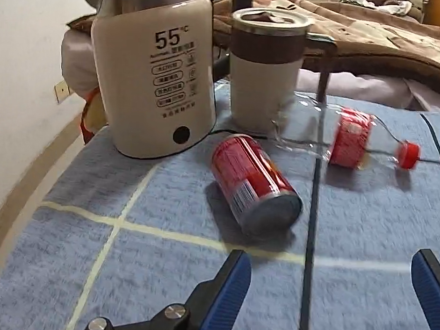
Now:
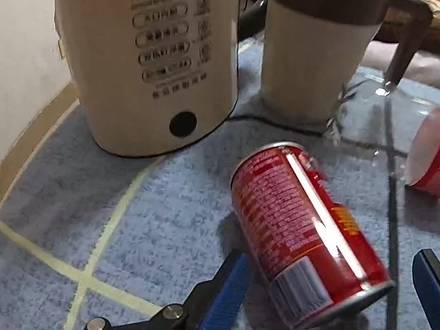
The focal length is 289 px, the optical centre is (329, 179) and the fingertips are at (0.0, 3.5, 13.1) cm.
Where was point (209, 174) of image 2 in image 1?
[198, 163]
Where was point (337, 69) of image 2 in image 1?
[275, 93]
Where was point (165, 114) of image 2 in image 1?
[170, 128]
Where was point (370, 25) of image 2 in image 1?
[295, 62]
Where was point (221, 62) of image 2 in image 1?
[204, 95]
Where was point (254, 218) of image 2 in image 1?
[223, 171]
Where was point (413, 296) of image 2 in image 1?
[328, 224]
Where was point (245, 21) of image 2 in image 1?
[218, 67]
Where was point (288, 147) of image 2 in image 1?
[242, 136]
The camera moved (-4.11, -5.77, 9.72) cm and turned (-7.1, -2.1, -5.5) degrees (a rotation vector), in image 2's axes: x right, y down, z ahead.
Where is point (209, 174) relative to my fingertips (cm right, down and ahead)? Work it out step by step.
Same point in image 1: (198, 163)
Lens distortion: large, but it mostly cancels out here
Without the rotation = (198, 163) rotated by (7.1, 2.1, 5.5) degrees = (212, 115)
Shift in y = 115 - 174 = -59 px
Pixels from centre = 115 - 179 = -64 px
Depth = (focal length · move down - pixels from centre · move ahead) / shift = (289 · (-5.77) - (-64) · 9.72) / (-59) = (-1667.53 - (-622.08)) / (-59) = -1045.45 / (-59) = 17.7 cm
Right of the camera ≈ -7.9 cm
Down from the camera ≈ -0.3 cm
From the fingertips = (right, down, depth) - fingertips = (-7.9, -0.3, 17.7) - (0.0, 3.5, 13.1) = (-7.9, -3.8, 4.6) cm
If I closed now, would that point be between the fingertips? no
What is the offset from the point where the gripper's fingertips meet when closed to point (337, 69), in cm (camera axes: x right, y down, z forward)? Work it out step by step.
Same point in image 1: (275, 93)
Lens distortion: too large to triangulate
Estimated depth ≈ 18.3 cm
Right of the camera ≈ 0.5 cm
Down from the camera ≈ -7.3 cm
From the fingertips = (right, down, depth) - fingertips = (0.5, -7.3, 18.3) - (0.0, 3.5, 13.1) = (0.5, -10.8, 5.2) cm
If I closed now, would that point be between the fingertips? no
